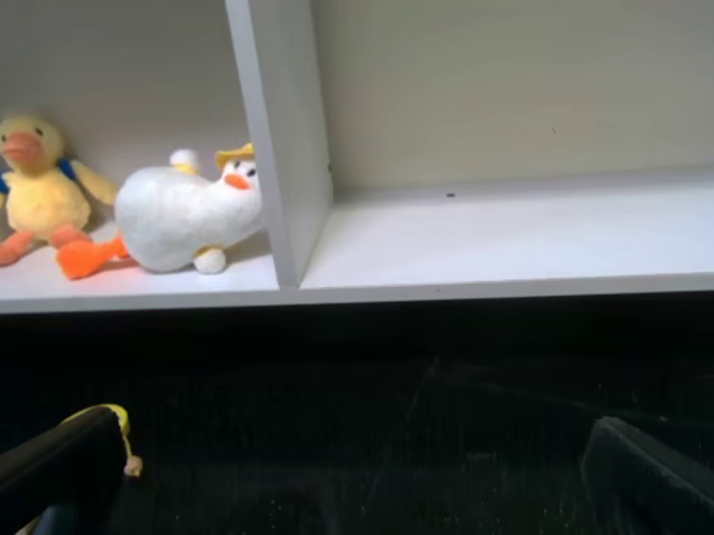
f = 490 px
left/right shift for the white goose plush seen at column 185, row 216 (cm) = left: 12
lateral correction for the yellow duck plush seen at column 26, row 189 = left
fingertips to the yellow duck plush seen at column 26, row 189 along approach axis (cm) = 32
the white goose plush seen at column 185, row 216 forward distance from tips along the gripper's axis (cm) = 24
